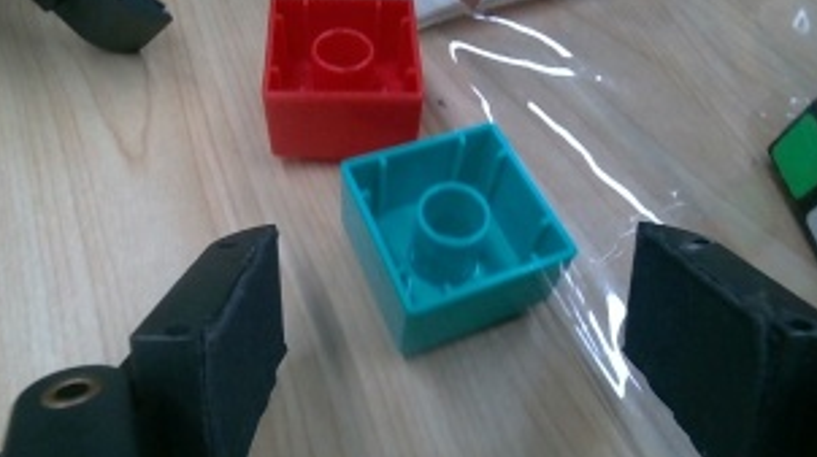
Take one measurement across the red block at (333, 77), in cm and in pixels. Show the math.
Actual size ≈ 3.1 cm
Edges: (263, 77), (420, 77)
Size in the image = 420 - 263 = 157 px
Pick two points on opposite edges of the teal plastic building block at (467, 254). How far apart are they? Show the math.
Actual size ≈ 3.7 cm
Edges: (419, 142), (496, 323)
Size in the image = sqrt((496 - 419)^2 + (323 - 142)^2) = 197 px
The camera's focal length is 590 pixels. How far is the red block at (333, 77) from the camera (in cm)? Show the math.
Depth = focal length * actual size / size in the image = 590 * 3.1 / 157 = 11.6 cm
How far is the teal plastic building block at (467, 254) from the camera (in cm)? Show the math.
Depth = focal length * actual size / size in the image = 590 * 3.7 / 197 = 11.1 cm
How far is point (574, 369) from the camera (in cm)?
11.2
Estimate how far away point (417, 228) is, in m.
0.101
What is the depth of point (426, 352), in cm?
11.2
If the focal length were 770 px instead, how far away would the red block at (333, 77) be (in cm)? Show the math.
Depth = focal length * actual size / size in the image = 770 * 3.1 / 157 = 15.2 cm
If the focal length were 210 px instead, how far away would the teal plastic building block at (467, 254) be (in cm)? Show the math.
Depth = focal length * actual size / size in the image = 210 * 3.7 / 197 = 3.9 cm
